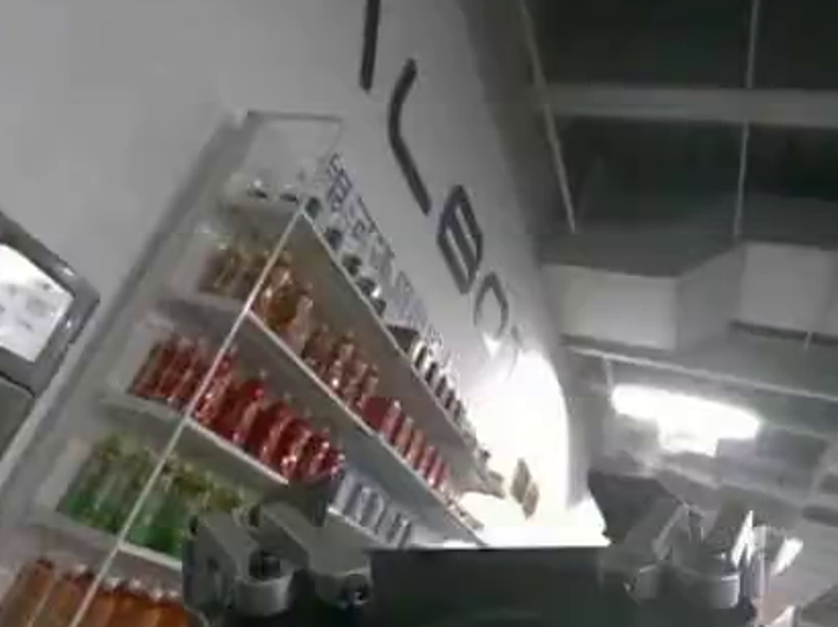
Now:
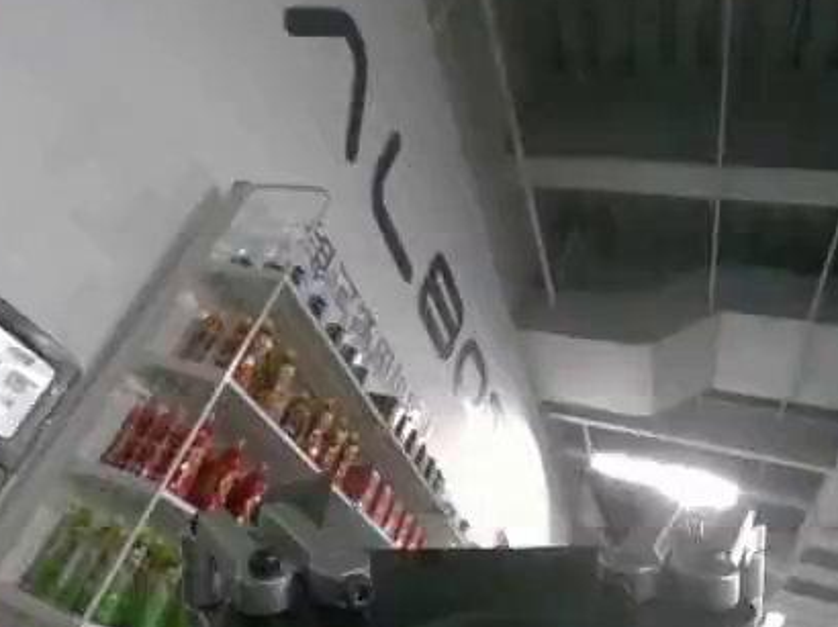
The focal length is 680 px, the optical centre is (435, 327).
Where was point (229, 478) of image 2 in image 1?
[253, 408]
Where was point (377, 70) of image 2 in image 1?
out of view
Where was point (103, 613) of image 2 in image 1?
[136, 533]
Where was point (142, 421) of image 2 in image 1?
[165, 354]
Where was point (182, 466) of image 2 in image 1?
[206, 396]
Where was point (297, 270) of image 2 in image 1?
[313, 202]
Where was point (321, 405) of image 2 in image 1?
[341, 337]
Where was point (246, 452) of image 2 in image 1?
[268, 382]
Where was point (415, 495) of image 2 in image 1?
[436, 425]
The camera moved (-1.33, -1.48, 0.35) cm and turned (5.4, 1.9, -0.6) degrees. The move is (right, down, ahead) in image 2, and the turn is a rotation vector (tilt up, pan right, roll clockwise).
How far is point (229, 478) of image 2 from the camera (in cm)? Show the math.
Same point in image 1: (253, 408)
Lens distortion: small
Corrected for the turn = (253, 408) rotated by (-5.4, -1.9, 0.6) degrees = (224, 473)
Shift in x = 224 - 229 = -5 px, too small to triangulate
Depth by eye ≈ 165.8 cm
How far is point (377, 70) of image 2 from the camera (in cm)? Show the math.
Same point in image 1: out of view, so can't triangulate
Depth by eye ≈ 257.1 cm
